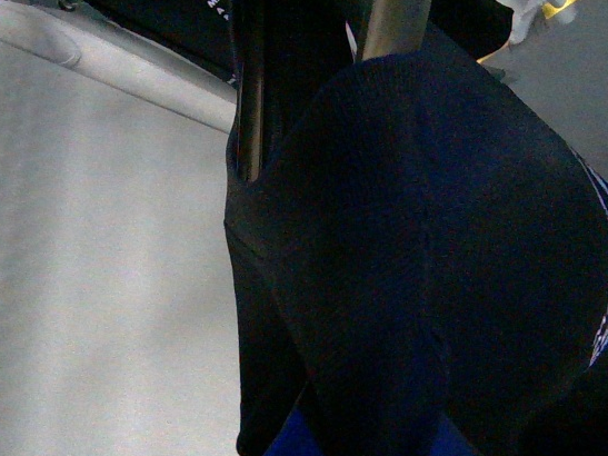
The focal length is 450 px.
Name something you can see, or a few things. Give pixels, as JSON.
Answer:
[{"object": "clothes", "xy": [429, 253]}]

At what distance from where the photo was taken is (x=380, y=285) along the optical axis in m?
0.06

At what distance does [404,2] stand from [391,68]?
1.7cm

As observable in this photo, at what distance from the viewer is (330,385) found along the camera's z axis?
0.215 ft

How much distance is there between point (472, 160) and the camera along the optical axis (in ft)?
0.36

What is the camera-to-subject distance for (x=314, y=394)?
0.214ft

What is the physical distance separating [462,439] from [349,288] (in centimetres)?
2.7

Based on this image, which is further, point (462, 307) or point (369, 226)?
point (462, 307)

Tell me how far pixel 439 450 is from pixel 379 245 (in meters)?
0.03

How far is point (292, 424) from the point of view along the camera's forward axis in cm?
6.3

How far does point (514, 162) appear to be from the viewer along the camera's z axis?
0.12m

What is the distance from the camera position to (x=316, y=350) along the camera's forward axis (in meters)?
0.07

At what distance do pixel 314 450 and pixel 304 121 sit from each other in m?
0.05

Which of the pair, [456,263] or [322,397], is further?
[456,263]

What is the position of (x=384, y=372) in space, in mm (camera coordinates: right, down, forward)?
(12, 21, 64)

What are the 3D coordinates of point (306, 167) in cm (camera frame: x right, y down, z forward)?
(0.0, -1.0, 7.4)

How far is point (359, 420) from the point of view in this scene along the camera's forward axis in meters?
0.06
